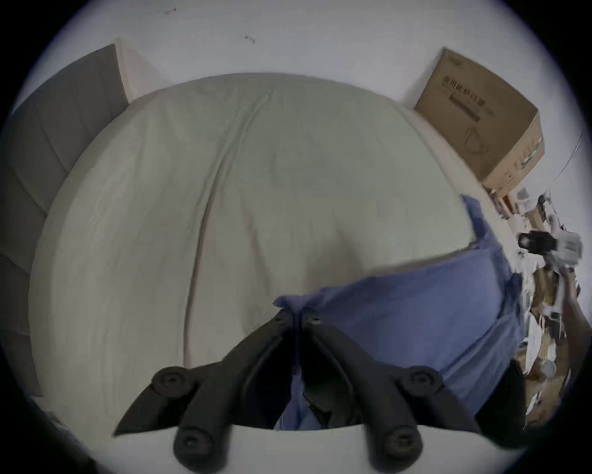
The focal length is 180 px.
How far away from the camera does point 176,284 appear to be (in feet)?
0.452

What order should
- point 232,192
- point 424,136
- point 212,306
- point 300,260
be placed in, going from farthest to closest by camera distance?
point 424,136 → point 232,192 → point 300,260 → point 212,306

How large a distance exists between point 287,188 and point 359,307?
157mm

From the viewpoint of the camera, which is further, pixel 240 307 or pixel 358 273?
pixel 358 273

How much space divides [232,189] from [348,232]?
0.144 metres

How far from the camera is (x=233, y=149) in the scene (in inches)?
9.06

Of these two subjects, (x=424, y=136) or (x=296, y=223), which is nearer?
(x=296, y=223)

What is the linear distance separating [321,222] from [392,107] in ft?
2.432

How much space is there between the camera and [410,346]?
0.468 ft

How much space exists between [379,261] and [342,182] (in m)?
0.117

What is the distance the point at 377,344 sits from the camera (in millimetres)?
142

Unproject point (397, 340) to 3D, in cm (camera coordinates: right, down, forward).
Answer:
(10.6, 10.7, 14.4)

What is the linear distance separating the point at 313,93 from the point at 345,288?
541 millimetres

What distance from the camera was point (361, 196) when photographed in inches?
8.77

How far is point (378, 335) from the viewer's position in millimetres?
145

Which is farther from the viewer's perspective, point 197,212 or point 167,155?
point 167,155

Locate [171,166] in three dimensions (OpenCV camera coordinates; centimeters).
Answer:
(-18.3, -10.5, 20.2)

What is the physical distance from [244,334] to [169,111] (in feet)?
1.717

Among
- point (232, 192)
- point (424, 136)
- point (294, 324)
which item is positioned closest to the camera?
point (294, 324)

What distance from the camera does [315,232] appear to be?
0.186m

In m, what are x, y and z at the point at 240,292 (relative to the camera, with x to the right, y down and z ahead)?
(-0.049, 0.048, 0.147)

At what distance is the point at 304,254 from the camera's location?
6.78 inches

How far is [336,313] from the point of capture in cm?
15.2
